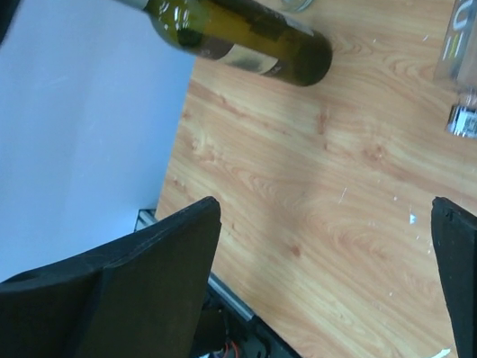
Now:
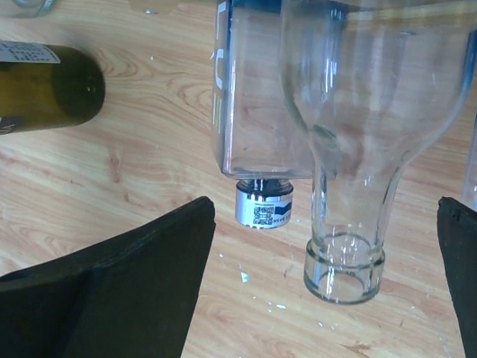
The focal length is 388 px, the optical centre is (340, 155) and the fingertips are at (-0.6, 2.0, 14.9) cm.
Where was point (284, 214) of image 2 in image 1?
out of view
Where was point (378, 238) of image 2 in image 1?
out of view
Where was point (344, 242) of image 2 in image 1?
out of view
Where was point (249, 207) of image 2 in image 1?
[462, 117]
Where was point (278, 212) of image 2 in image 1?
out of view
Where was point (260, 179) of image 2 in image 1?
[475, 96]
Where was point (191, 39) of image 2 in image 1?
[410, 26]
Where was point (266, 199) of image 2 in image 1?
out of view
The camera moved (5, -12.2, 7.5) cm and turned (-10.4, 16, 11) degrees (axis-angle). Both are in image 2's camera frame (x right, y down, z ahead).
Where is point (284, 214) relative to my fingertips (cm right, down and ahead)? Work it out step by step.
Match in image 1: out of view, so can't triangulate
Depth: about 23.0 cm
Right of the camera = (x - centre x) * depth / focal length = (284 - 340) * 23.0 / 388 = -3.3 cm
Down from the camera = (y - centre y) * depth / focal length = (214 - 155) * 23.0 / 388 = 3.5 cm
From the fingertips = (right, down, depth) - fingertips = (-3.3, 3.5, 23.0) - (-0.6, 2.0, 14.9) = (-2.7, 1.5, 8.1) cm
Would the fingertips close on that exact spot? no
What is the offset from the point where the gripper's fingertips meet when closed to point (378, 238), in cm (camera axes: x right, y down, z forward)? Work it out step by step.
Match in image 1: out of view, so can't triangulate
Depth: about 14.7 cm
Right of the camera = (x - centre x) * depth / focal length = (378 - 340) * 14.7 / 388 = 1.4 cm
Down from the camera = (y - centre y) * depth / focal length = (238 - 155) * 14.7 / 388 = 3.1 cm
From the fingertips = (right, down, depth) - fingertips = (1.4, 3.1, 14.7) - (-0.6, 2.0, 14.9) = (2.0, 1.1, -0.2) cm
Would the fingertips close on that exact spot? maybe
